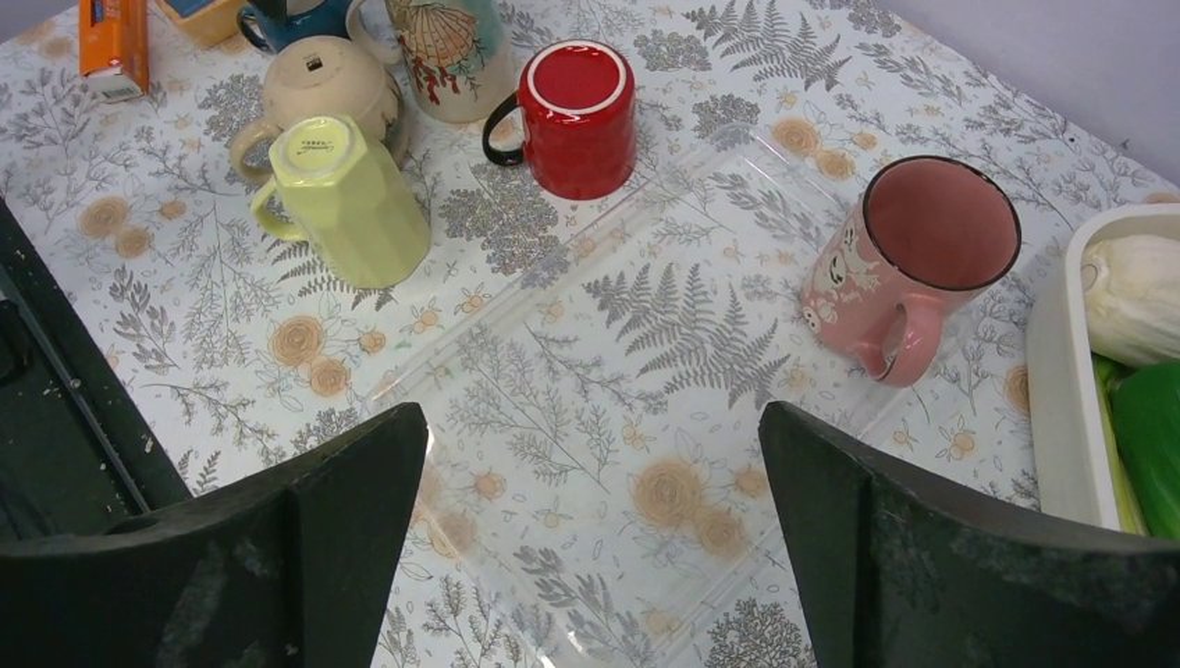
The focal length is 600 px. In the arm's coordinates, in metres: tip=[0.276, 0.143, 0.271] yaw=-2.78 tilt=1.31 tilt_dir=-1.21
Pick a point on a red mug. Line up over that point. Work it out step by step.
Red mug: pixel (575, 93)
Where the gripper would land: (603, 541)
Offset right in the image ≈ -0.017 m
Offset up in the image ≈ 0.284 m
Image right, in the arm's axes = (cos(yaw), sin(yaw)) = (cos(-2.78), sin(-2.78)) = (-0.935, -0.354)
Image up, in the arm's axes = (-sin(yaw), cos(yaw)) = (0.354, -0.935)
Move = offset right × image right + offset up × image up = -0.017 × (-0.935, -0.354) + 0.284 × (0.354, -0.935) = (0.116, -0.260) m
Target = tip + move = (0.276, 0.143) + (0.116, -0.260) = (0.392, -0.117) m
Distance to move = √(0.116² + (-0.260)²) = 0.285 m
Lined up before moving (within 0.02 m)? 0.285 ≥ 0.02, so no
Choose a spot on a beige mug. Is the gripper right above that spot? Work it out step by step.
Beige mug: pixel (326, 80)
Where the gripper would land: (603, 541)
Offset right in the image ≈ -0.192 m
Offset up in the image ≈ 0.299 m
Image right, in the arm's axes = (cos(yaw), sin(yaw)) = (cos(-2.78), sin(-2.78)) = (-0.935, -0.354)
Image up, in the arm's axes = (-sin(yaw), cos(yaw)) = (0.354, -0.935)
Move = offset right × image right + offset up × image up = -0.192 × (-0.935, -0.354) + 0.299 × (0.354, -0.935) = (0.285, -0.212) m
Target = tip + move = (0.276, 0.143) + (0.285, -0.212) = (0.561, -0.069) m
Distance to move = √(0.285² + (-0.212)²) = 0.355 m
Lined up (within 0.02 m)? 0.355 ≥ 0.02, so no
